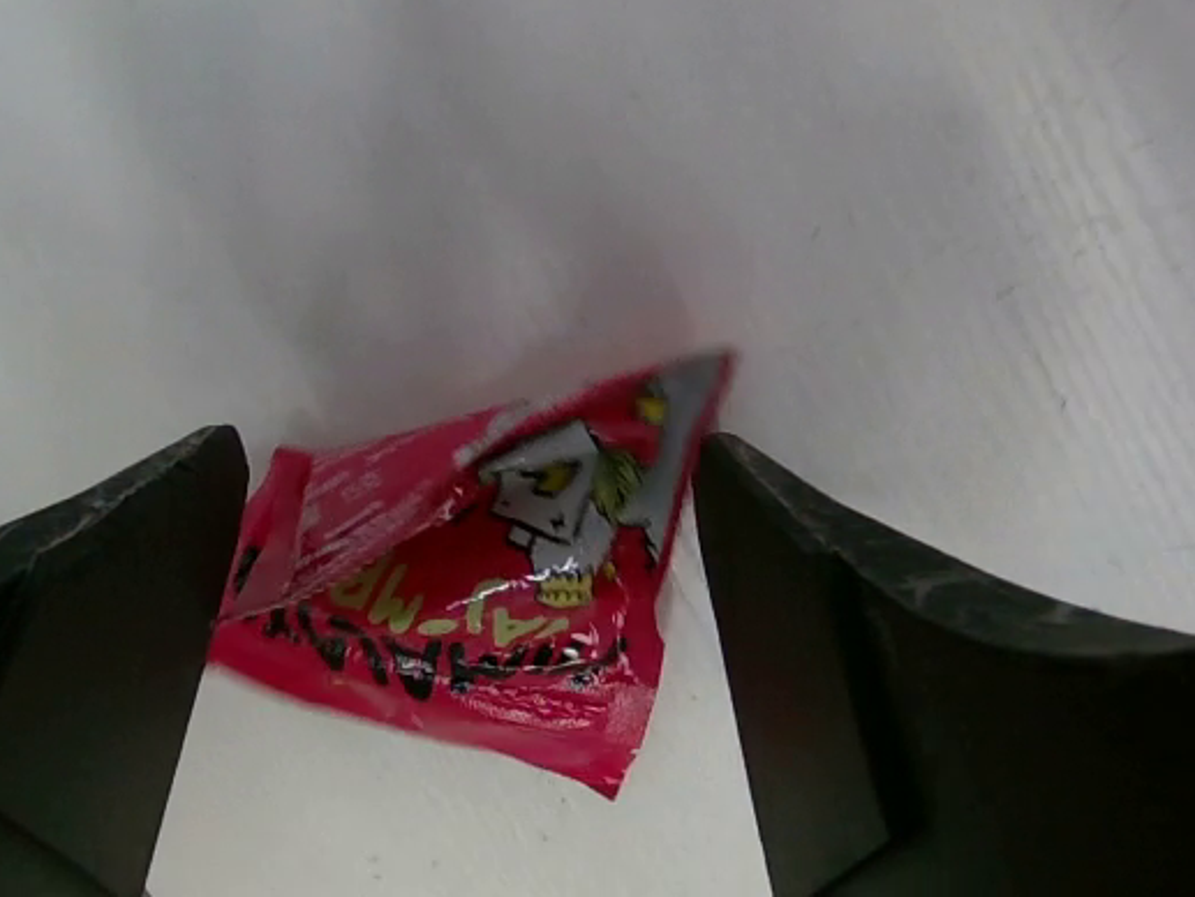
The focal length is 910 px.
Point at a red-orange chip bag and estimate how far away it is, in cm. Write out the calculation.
Pixel: (447, 579)
Endpoints: (269, 475), (662, 573)
Size in pixels = √((662 − 269)² + (573 − 475)²) = 405 px
Physical size ≈ 6.7 cm
Depth = focal length × physical size ÷ size in pixels = 910 × 6.7 ÷ 405 = 15.1 cm
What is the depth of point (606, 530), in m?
0.14
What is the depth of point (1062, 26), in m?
0.12
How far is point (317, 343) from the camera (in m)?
0.17
